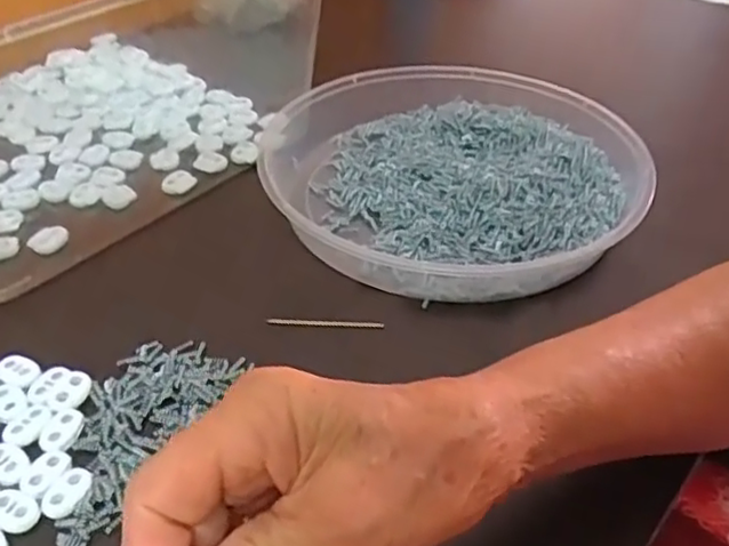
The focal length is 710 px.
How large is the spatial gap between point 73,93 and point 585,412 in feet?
1.618

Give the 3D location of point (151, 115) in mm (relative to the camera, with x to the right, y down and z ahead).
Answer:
(-160, -118, 536)

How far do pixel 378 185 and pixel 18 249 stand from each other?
8.66 inches

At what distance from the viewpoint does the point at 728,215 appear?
88.8 centimetres

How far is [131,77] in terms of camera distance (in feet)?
1.903

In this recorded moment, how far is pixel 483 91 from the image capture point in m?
0.522

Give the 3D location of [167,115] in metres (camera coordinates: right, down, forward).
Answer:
(-0.148, -0.118, 0.536)

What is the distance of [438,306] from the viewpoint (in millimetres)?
384

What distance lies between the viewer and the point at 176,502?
0.195 m

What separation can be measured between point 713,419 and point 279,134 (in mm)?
350

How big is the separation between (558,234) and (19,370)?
294 mm

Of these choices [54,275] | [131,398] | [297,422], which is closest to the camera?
[297,422]

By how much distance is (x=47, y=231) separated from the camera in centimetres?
42.1

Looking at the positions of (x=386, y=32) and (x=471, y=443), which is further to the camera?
(x=386, y=32)

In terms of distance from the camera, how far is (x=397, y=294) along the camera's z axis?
38.9 centimetres

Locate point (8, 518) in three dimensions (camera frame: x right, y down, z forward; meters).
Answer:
(-0.143, 0.098, 0.286)

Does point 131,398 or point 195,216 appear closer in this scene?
point 131,398

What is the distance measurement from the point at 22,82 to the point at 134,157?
0.538 feet

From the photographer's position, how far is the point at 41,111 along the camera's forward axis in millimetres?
551

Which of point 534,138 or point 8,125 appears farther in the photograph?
point 8,125

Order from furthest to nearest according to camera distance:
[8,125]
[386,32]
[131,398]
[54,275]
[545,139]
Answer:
[386,32], [8,125], [545,139], [54,275], [131,398]

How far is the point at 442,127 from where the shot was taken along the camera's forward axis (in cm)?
50.3

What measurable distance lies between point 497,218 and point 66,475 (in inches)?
10.39
